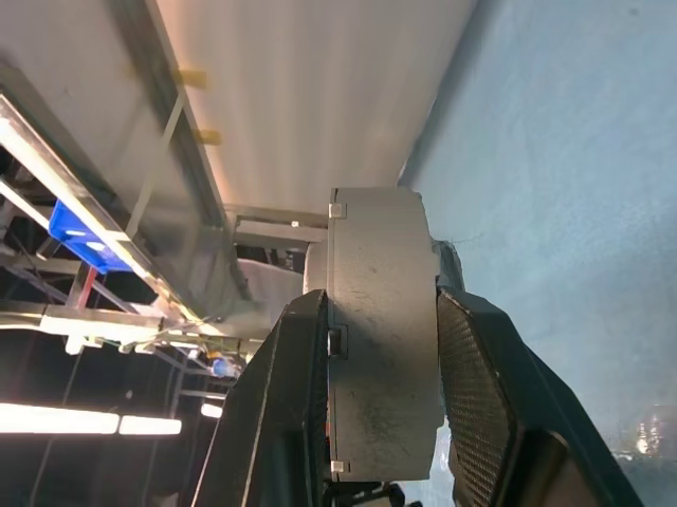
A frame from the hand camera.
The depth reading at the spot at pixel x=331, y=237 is 102 millimetres.
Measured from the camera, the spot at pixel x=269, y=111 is 720 millimetres away.
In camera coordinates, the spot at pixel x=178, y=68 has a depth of 621 millimetres.
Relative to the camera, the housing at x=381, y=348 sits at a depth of 92 millimetres.
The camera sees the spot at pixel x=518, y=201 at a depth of 311 millimetres.
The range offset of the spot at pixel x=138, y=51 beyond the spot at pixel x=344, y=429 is 438 millimetres.
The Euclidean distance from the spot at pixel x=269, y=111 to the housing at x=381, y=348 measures 693 millimetres.
